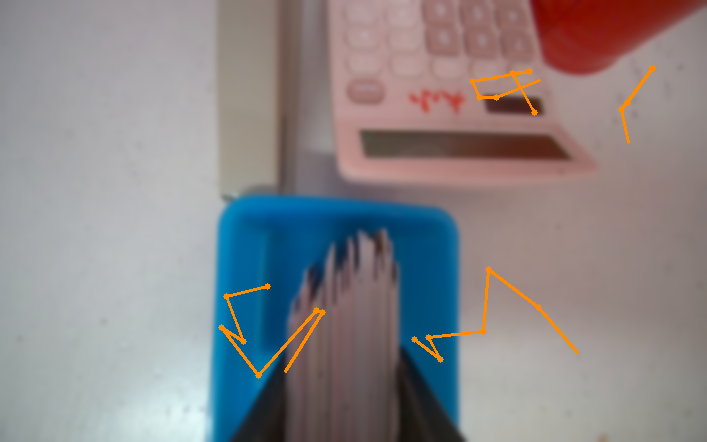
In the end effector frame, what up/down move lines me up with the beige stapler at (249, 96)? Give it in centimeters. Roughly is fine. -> up 8
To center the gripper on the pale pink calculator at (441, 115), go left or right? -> right
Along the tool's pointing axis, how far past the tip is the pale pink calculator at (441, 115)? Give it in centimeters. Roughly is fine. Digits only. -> 6
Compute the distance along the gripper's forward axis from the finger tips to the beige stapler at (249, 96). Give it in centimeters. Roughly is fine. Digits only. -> 5
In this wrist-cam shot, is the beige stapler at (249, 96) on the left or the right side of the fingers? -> left
